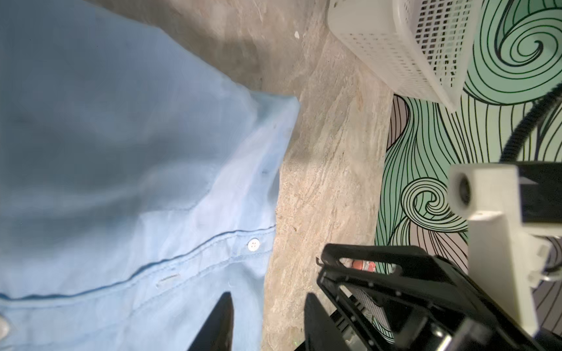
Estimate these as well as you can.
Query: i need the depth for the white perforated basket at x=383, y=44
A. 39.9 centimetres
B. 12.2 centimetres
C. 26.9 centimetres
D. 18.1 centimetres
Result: C.
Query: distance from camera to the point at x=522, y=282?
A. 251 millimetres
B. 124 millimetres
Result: B.
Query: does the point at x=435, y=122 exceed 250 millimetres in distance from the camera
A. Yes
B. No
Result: A.
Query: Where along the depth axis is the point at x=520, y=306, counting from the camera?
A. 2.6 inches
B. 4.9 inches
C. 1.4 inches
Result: B.
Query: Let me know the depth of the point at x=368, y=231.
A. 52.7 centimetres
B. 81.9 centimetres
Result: A.
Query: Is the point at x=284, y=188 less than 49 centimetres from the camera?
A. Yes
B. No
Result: A.
